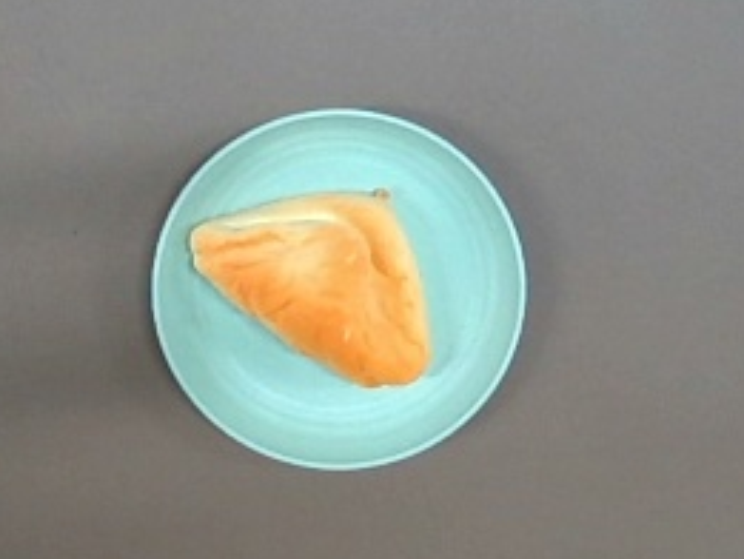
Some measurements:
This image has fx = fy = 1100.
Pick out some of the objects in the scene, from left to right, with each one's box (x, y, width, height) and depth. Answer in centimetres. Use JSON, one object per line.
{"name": "light green plate", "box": [151, 108, 376, 363], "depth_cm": 61.2}
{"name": "orange bread slice", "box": [191, 191, 239, 197], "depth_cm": 56.6}

